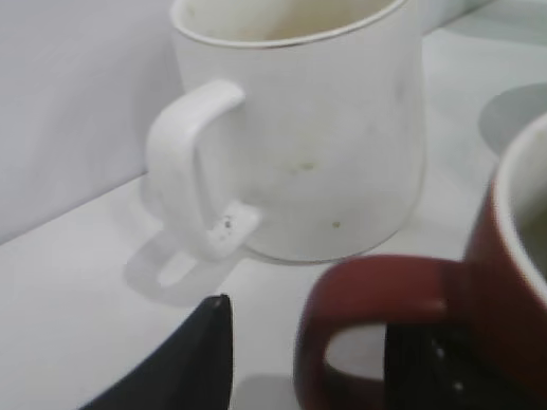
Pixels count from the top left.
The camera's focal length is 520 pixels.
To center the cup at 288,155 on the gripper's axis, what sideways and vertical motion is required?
left: 0.6 cm; up: 3.1 cm
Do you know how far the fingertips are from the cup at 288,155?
around 6.0 cm
